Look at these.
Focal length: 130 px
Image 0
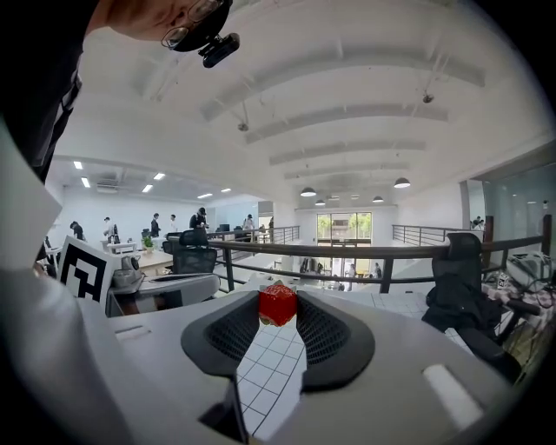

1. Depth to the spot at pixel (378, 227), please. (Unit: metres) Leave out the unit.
5.25
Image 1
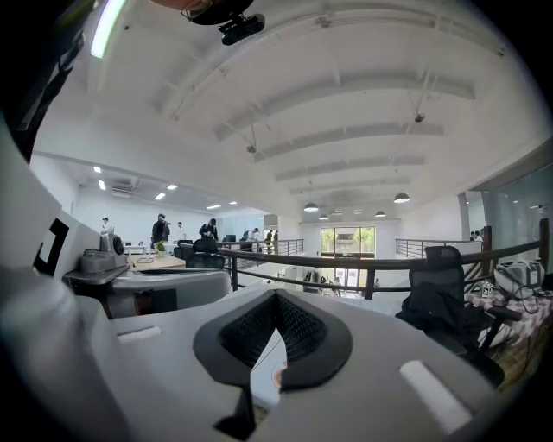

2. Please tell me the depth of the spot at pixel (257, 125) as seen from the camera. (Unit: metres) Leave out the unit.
2.65
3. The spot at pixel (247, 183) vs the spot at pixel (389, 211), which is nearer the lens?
spot at pixel (247, 183)
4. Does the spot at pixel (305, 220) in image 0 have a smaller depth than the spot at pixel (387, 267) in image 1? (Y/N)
N
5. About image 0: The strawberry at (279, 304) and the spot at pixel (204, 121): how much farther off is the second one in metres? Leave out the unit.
2.15
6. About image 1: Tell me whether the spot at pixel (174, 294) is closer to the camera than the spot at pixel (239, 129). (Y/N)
Y
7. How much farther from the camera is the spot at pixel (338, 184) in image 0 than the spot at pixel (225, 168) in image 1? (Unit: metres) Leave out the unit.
2.47
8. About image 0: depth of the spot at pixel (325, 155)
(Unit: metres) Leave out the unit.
4.06
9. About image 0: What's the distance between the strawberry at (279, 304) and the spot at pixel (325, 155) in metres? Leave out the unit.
4.96
